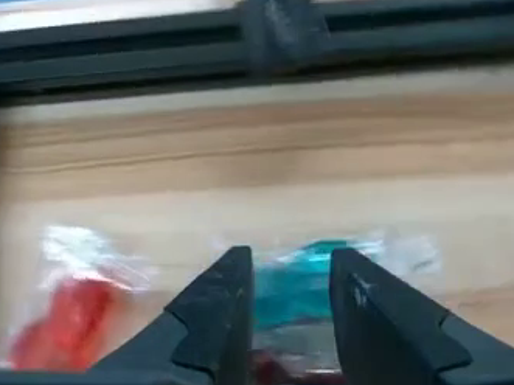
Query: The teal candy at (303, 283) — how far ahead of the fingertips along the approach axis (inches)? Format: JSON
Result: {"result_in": 1.5}
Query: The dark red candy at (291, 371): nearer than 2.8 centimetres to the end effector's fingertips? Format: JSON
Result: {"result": false}
